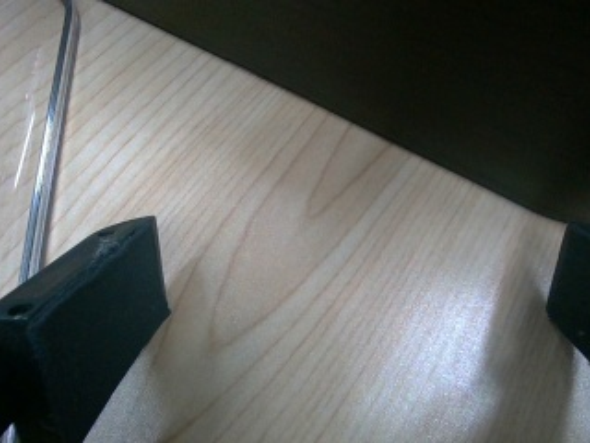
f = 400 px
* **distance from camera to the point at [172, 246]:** 10.3cm
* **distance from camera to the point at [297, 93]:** 12.0cm
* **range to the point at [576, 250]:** 7.4cm
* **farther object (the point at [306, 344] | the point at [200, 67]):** the point at [200, 67]
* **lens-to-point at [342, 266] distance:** 9.9cm
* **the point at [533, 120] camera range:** 7.9cm
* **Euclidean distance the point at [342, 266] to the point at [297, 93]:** 5.5cm
